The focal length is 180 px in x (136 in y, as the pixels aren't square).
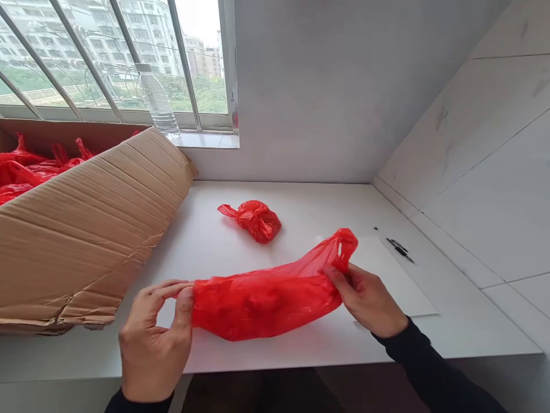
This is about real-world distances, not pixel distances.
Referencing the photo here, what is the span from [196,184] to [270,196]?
258 mm

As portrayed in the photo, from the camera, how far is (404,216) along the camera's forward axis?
23.47 inches

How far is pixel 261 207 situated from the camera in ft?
1.572

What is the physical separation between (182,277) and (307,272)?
1.165ft

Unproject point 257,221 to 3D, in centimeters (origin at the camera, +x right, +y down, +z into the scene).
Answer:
(-4.1, 4.7, 41.5)

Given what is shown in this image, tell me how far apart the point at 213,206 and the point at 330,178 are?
446 mm

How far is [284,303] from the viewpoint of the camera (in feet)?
1.002

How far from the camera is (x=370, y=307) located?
227 mm

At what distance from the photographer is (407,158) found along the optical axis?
0.593 meters

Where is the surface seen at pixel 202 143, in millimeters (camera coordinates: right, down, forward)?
(-284, -326, 685)

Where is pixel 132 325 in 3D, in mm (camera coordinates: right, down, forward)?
(-147, 162, 177)

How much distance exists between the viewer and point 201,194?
1.879 ft

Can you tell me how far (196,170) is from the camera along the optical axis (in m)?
0.574

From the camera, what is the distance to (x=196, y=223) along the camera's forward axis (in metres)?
0.511

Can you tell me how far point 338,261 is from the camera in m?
0.280

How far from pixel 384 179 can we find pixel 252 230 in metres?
0.577

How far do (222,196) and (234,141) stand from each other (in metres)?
0.253

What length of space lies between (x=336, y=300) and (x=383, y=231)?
0.351 m
